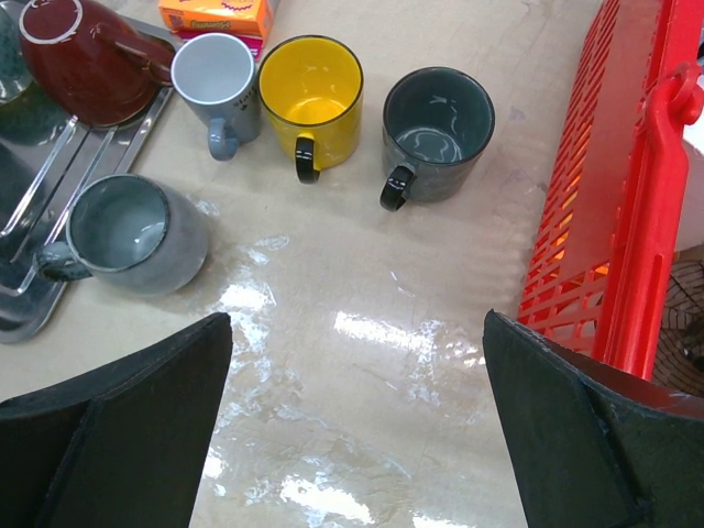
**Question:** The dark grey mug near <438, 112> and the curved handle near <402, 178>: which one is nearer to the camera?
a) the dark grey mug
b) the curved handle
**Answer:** b)

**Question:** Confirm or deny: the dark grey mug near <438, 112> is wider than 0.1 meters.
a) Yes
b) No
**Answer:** b)

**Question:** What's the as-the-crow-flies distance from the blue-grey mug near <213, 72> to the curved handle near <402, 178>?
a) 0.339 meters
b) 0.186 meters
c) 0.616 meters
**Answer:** b)

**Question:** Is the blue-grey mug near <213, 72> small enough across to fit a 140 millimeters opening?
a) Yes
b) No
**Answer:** a)

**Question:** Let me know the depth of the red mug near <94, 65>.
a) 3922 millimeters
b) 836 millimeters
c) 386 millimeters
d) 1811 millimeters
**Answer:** c)

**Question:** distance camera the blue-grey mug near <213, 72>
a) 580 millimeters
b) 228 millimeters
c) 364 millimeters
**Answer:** c)

